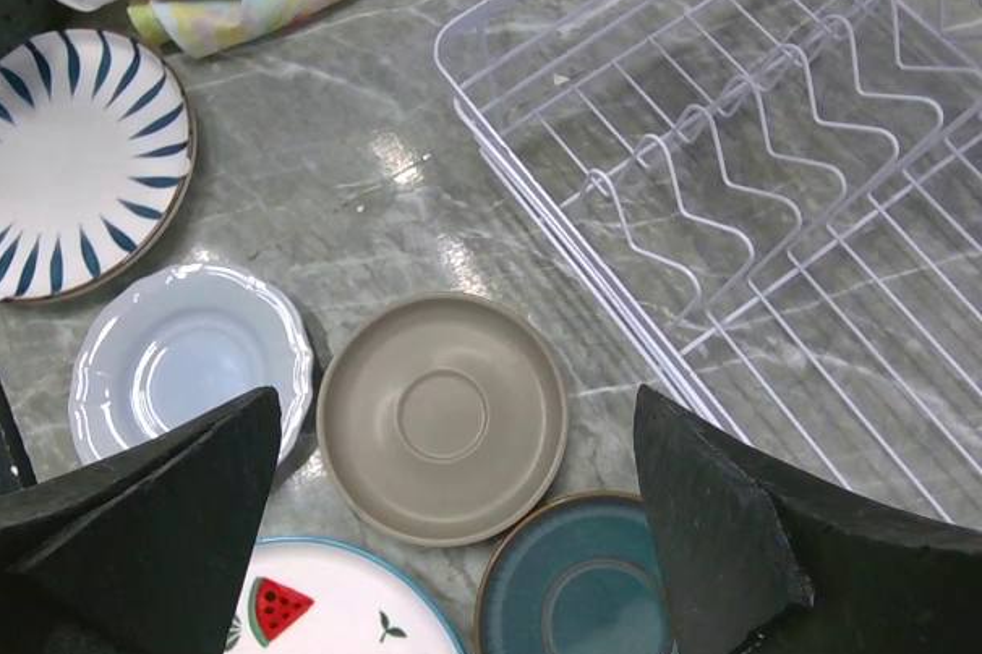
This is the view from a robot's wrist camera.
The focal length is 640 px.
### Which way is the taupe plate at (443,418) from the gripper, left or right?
left

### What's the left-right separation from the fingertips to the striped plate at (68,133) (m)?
left: 0.280

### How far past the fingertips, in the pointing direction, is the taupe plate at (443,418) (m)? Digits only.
0.114

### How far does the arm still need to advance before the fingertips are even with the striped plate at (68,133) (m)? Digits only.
0.298

